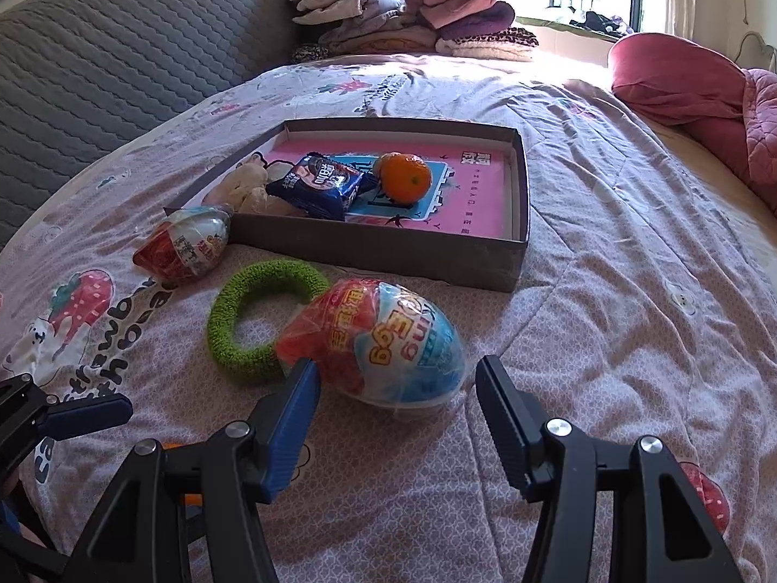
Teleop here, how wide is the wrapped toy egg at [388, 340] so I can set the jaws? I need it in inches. Around 1.8 in
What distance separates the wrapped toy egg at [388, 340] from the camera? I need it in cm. Around 11.5 cm
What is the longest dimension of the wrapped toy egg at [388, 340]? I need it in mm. Around 70 mm
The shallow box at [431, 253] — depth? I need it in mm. Around 198 mm
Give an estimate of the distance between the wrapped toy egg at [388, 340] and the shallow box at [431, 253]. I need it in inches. Around 3.7 in
